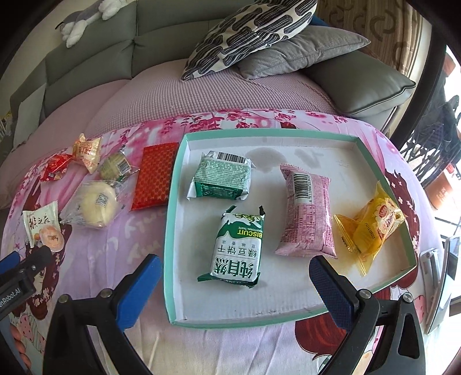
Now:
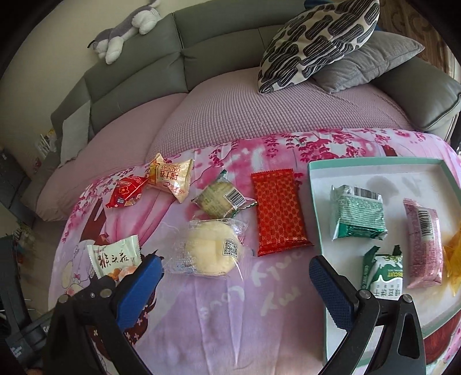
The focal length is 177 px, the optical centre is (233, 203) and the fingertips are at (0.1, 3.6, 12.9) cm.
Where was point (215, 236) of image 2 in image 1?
[94, 191]
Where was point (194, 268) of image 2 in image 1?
[81, 218]
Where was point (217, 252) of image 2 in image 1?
[95, 203]
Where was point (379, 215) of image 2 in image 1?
[240, 176]
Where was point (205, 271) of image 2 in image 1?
[88, 220]
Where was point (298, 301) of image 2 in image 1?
[156, 252]
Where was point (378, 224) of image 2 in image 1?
[235, 184]
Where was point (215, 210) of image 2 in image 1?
[108, 176]
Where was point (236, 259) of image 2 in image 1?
[104, 208]
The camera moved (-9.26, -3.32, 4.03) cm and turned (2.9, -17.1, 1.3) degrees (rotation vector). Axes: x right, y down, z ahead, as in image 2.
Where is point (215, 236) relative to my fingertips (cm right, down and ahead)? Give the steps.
Same point in image 1: (94, 191)
Lens distortion: too large to triangulate
Depth by eye ~ 16.7 cm
Right of the camera = (x - centre x) * depth / focal length = (215 - 233) * 16.7 / 177 = -1.7 cm
Down from the camera = (y - centre y) * depth / focal length = (236 - 203) * 16.7 / 177 = 3.1 cm
From the fingertips = (right, down, depth) - fingertips = (-1.7, 3.1, 16.7) - (0.1, 3.6, 12.9) = (-1.8, -0.5, 3.8) cm
Is that point where the fingertips would close? no
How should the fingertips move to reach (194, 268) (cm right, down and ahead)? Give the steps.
Same point in image 1: (81, 218)
Lens distortion: large, but it mostly cancels out here
Corrected for the turn = (81, 218) rotated by (-2.9, 17.1, -1.3) degrees = (156, 226)
Disparity in y = 226 - 268 = -42 px
Pixels from centre = 226 - 203 = 23 px
Depth = (focal length * move down - pixels from centre * move ahead) / disparity = (177 * (-3.32) - 23 * 4.03) / (-42) = (-587.64 - 92.69) / (-42) = -680.33 / (-42) = 16.2 cm
Right of the camera ~ -3.8 cm
Down from the camera ~ 6.4 cm
From the fingertips = (right, down, depth) - fingertips = (-3.8, 6.4, 16.2) - (0.1, 3.6, 12.9) = (-3.9, 2.8, 3.3) cm
Is that point where the fingertips would close? no
